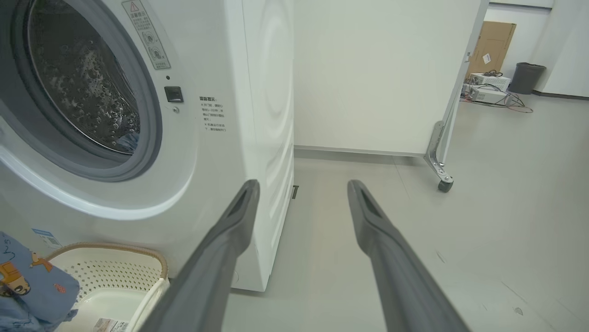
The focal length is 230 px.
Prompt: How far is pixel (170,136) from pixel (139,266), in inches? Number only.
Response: 14

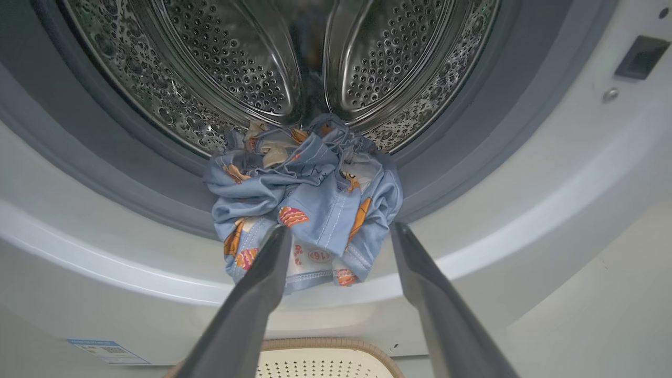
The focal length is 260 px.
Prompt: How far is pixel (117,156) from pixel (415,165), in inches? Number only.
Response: 9

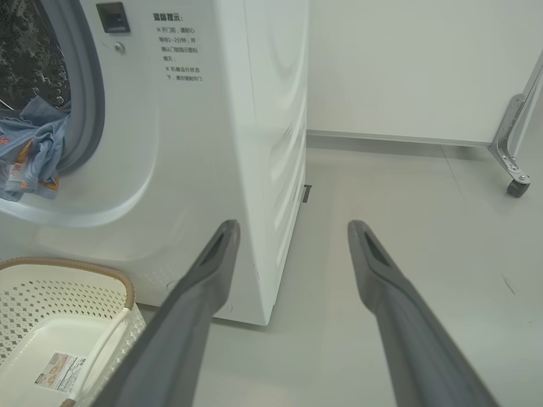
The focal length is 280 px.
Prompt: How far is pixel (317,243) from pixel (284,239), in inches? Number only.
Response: 5

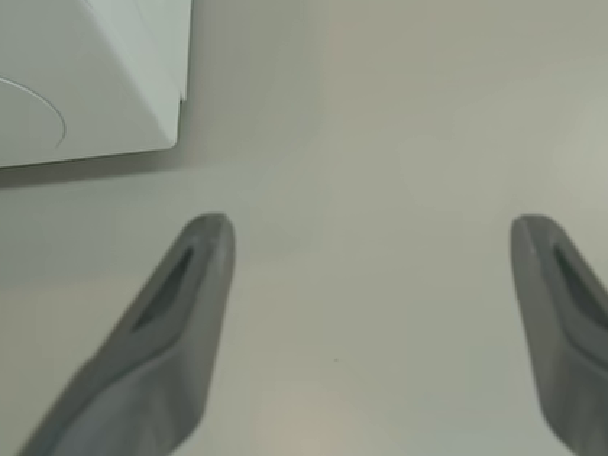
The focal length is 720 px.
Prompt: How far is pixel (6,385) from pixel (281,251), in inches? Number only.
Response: 7

